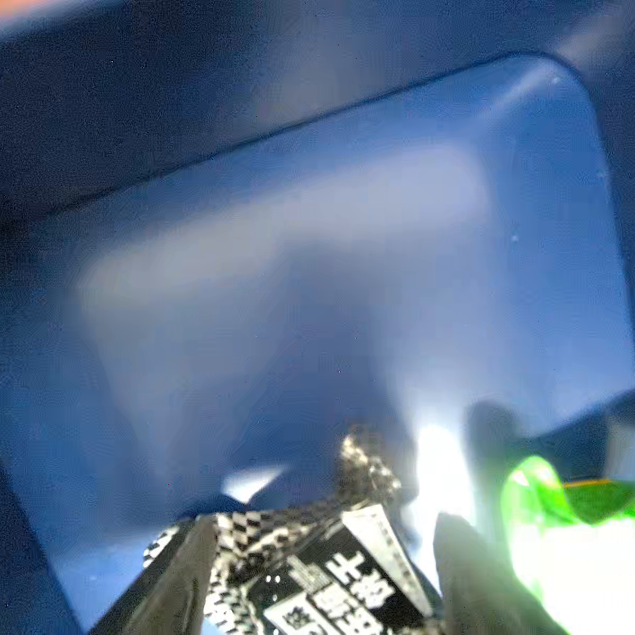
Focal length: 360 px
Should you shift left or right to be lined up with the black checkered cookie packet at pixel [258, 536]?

Relative to the gripper, the black checkered cookie packet at pixel [258, 536] is on the left.

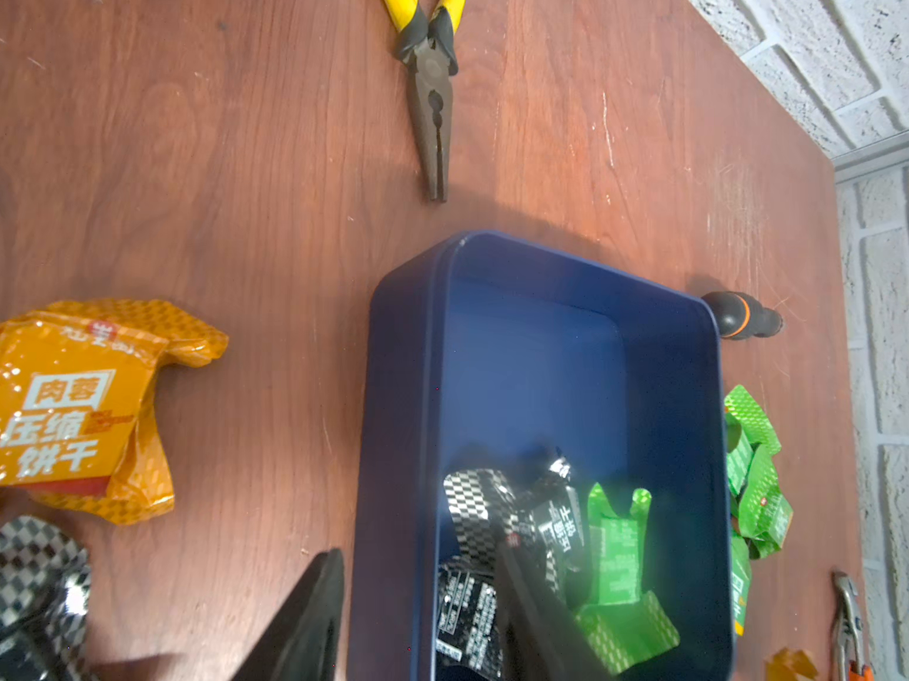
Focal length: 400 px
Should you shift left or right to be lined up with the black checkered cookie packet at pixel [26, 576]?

Relative to the gripper, the black checkered cookie packet at pixel [26, 576] is on the left.

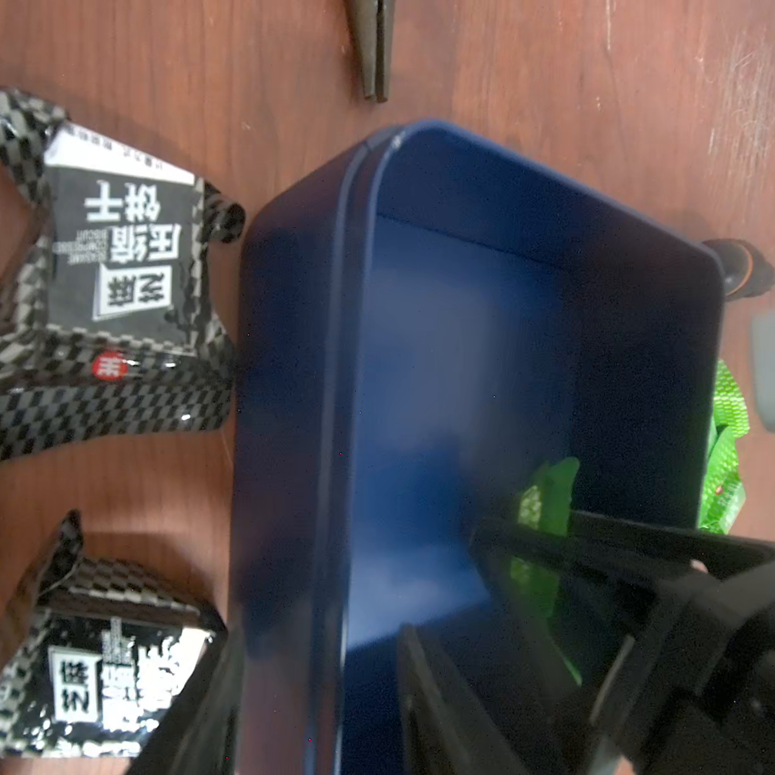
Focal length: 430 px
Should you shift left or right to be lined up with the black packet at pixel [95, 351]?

Relative to the gripper, the black packet at pixel [95, 351] is on the left.

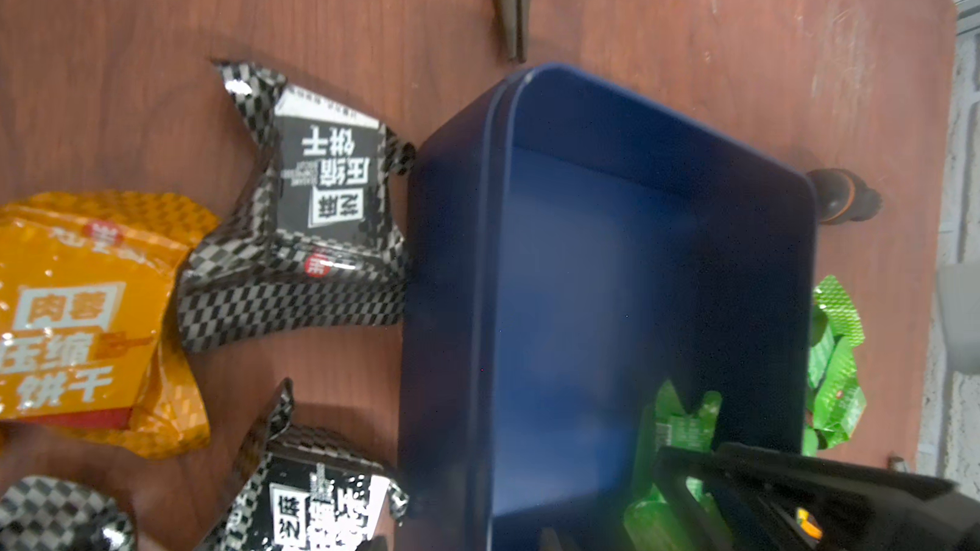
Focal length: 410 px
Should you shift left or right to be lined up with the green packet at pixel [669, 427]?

Relative to the gripper, the green packet at pixel [669, 427] is on the right.

